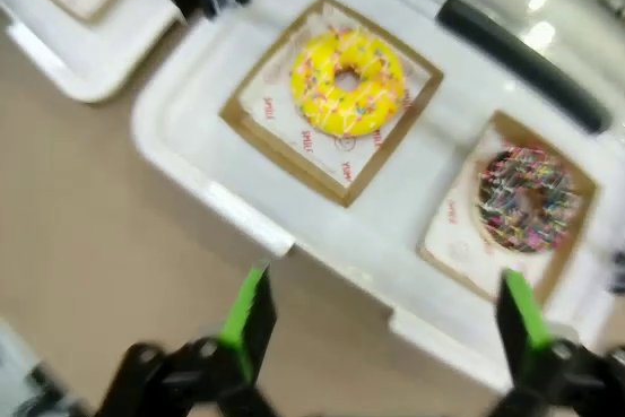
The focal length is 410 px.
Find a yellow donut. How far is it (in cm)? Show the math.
Pixel: (340, 112)
Opposite edges: (292, 82), (404, 82)
Apparent size = 404 − 292 = 112 px
Physical size ≈ 9.1 cm
Distance = focal length × physical size ÷ apparent size = 410 × 9.1 ÷ 112 = 33.3 cm
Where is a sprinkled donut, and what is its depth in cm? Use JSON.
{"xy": [526, 203], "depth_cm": 32.8}
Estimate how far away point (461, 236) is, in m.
0.34
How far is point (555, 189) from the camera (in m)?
0.33
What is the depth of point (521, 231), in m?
0.33
